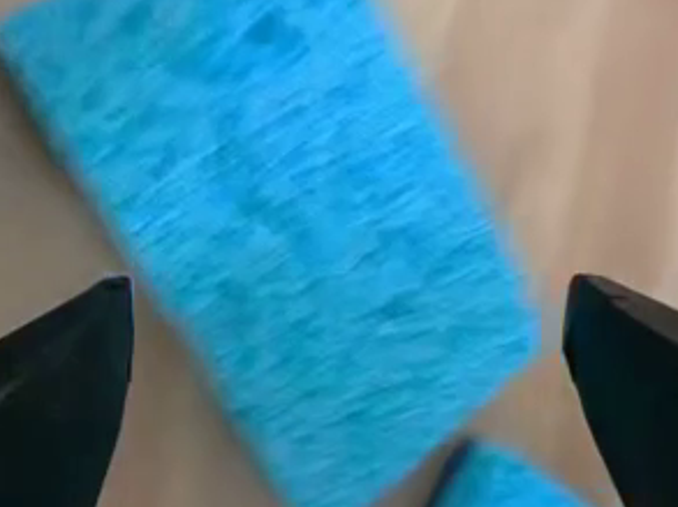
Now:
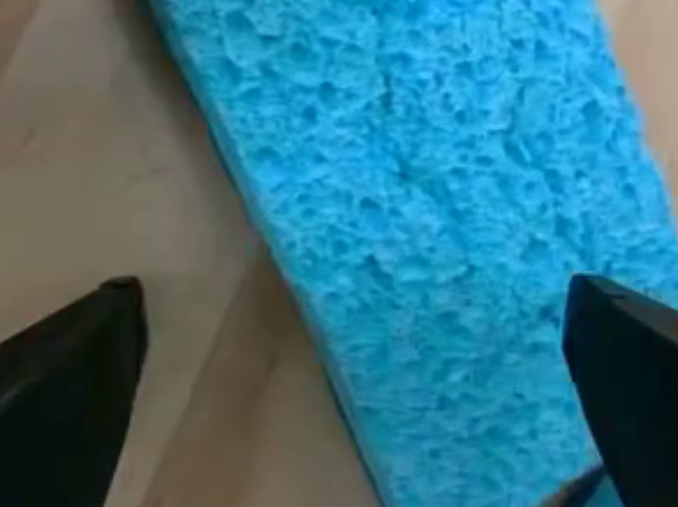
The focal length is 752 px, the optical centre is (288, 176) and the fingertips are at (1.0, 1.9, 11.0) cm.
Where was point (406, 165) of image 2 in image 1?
[244, 203]
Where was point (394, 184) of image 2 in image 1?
[236, 218]
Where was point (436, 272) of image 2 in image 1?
[284, 286]
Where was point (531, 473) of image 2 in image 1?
[394, 447]
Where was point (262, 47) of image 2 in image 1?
[112, 121]
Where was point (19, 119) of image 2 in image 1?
out of view
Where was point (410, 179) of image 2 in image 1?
[250, 213]
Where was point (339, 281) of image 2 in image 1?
[200, 304]
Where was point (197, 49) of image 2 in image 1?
[59, 128]
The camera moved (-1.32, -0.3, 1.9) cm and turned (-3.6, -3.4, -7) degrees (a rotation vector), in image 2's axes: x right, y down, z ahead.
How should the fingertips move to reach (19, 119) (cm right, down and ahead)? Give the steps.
In image 1: out of view, so can't triangulate
Depth ≈ 9.1 cm
Right of the camera = (x - centre x) × depth / focal length = (19 - 288) × 9.1 / 752 = -3.3 cm
Down from the camera = (y - centre y) × depth / focal length = (119 - 176) × 9.1 / 752 = -0.7 cm
From the fingertips = (right, down, depth) - fingertips = (-3.3, -0.7, 9.1) - (1.0, 1.9, 11.0) = (-4.3, -2.6, -1.9) cm
Between the fingers? no
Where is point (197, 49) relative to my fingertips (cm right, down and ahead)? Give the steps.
In image 1: (59, 128)
Lens distortion: small
With the camera's turn undone = (59, 128) rotated by (3.6, 3.4, 7) degrees = (116, 57)
Shift in x = 116 - 197 = -81 px
Pixels from centre = 116 - 288 = -172 px
Depth = (focal length × move right - pixels from centre × move ahead) / shift = (752 × (-1.32) - (-172) × 1.9) / (-81) = (-992.64 - (-326.8)) / (-81) = -665.84 / (-81) = 8.2 cm
Right of the camera = (x - centre x) × depth / focal length = (197 - 288) × 8.2 / 752 = -1.0 cm
Down from the camera = (y - centre y) × depth / focal length = (49 - 176) × 8.2 / 752 = -1.4 cm
From the fingertips = (right, down, depth) - fingertips = (-1.0, -1.4, 8.2) - (1.0, 1.9, 11.0) = (-2.0, -3.3, -2.8) cm
Between the fingers? no
